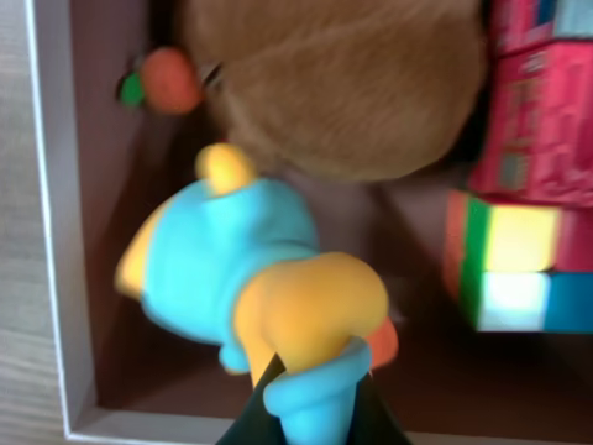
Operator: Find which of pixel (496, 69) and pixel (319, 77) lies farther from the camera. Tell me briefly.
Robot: pixel (496, 69)
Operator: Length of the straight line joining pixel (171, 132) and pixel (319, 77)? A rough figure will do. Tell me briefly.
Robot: Best guess: 90 mm.
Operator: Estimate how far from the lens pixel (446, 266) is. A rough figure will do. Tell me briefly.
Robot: Its depth is about 186 mm.
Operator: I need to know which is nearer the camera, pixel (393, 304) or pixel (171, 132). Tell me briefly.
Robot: Pixel (171, 132), it seems.
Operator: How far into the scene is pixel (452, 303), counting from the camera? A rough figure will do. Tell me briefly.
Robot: I'd say 196 mm.
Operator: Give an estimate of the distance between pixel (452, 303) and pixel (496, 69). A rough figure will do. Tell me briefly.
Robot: Around 112 mm.
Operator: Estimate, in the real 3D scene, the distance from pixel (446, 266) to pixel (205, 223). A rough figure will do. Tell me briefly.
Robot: That's roughly 122 mm.
